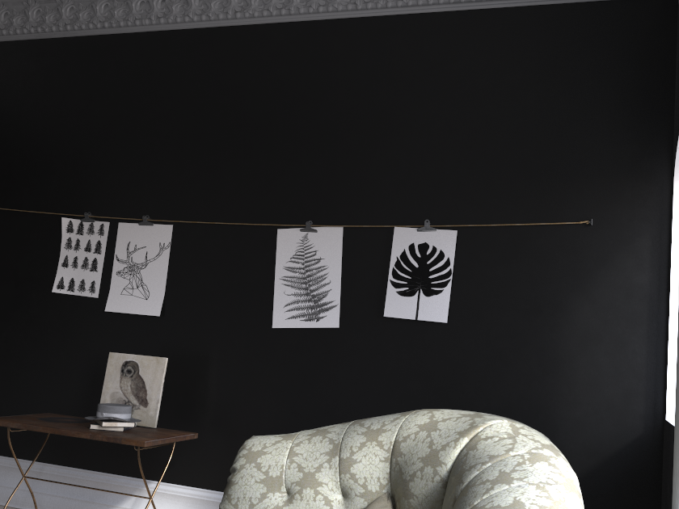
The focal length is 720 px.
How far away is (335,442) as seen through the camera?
2598 millimetres

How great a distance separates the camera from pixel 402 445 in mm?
2396

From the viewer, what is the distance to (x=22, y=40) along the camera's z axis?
5.83 metres

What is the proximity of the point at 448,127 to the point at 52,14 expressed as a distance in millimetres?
3324

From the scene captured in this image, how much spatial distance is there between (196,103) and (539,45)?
94.2 inches

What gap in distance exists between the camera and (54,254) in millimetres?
5395

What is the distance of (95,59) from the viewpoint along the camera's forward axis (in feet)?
18.2

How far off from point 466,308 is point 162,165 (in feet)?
7.96

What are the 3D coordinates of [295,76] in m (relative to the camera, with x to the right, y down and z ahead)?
(-0.30, -1.22, 4.93)

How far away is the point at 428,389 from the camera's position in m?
4.29

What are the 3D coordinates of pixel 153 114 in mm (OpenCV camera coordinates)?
(-1356, -1021, 5285)

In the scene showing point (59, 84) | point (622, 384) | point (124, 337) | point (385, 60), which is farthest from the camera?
point (59, 84)

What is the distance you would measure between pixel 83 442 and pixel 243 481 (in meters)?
2.87

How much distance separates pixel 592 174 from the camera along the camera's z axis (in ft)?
13.6

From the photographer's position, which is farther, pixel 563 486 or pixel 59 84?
pixel 59 84

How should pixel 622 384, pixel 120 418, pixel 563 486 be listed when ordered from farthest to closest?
pixel 120 418 > pixel 622 384 > pixel 563 486

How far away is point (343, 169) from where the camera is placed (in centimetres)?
470

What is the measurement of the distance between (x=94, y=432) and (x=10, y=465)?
1.53m

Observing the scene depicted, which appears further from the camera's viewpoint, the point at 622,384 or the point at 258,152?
the point at 258,152

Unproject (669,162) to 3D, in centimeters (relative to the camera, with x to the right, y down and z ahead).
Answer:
(188, -52, 401)

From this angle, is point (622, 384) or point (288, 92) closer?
point (622, 384)

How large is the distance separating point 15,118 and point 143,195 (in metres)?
1.40

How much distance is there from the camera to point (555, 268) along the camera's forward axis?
13.6ft
